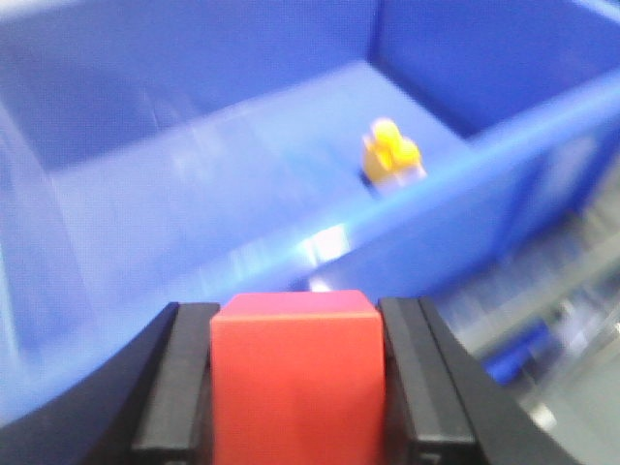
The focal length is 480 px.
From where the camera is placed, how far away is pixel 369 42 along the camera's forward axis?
23.81 inches

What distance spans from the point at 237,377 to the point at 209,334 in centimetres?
1.2

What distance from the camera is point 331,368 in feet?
0.316

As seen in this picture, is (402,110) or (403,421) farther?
(402,110)

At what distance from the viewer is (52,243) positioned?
378 mm

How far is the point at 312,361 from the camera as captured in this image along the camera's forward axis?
0.096 m

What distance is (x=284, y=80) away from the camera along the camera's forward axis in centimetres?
57.8

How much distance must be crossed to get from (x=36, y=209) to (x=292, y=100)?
1.023ft

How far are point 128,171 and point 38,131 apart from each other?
0.296 ft

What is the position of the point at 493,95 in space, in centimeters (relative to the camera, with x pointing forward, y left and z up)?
(48.6, -19.7, 11.9)

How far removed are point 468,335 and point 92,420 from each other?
334 millimetres

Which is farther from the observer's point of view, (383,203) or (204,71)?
(204,71)

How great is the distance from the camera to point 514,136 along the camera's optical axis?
0.276m

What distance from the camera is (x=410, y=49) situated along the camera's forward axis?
56.8 centimetres

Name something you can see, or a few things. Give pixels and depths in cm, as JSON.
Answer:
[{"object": "red cube", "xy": [295, 368], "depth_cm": 9.6}, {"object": "yellow brick", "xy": [389, 156], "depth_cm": 45.1}]

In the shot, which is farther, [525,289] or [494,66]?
[494,66]

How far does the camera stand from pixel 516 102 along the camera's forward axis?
465 millimetres

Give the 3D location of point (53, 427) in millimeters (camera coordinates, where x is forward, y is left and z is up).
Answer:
(67, 34, -30)
